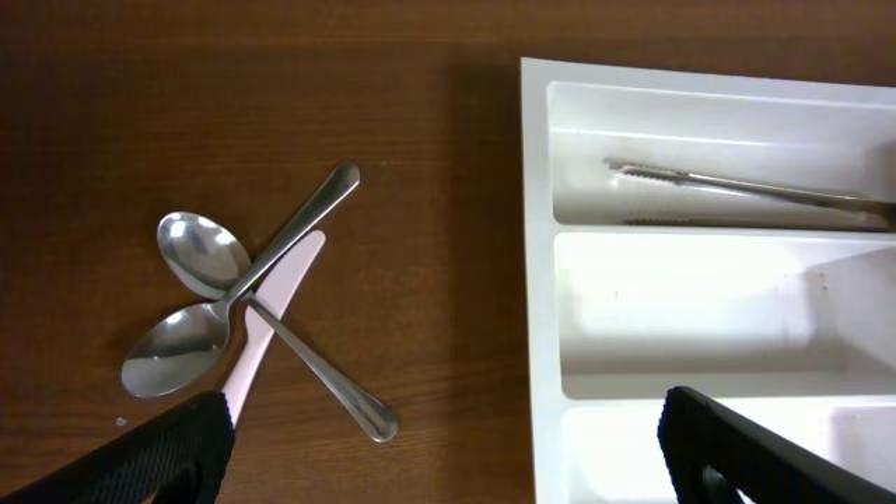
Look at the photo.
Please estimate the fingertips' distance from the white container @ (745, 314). 31.5 cm
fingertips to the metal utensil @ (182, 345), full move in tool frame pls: Left 15.9 cm, down 9.5 cm, forward 14.6 cm
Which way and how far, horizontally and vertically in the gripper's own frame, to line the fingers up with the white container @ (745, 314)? Right 21.4 cm, down 11.1 cm
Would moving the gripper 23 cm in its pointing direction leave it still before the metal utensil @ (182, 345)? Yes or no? No
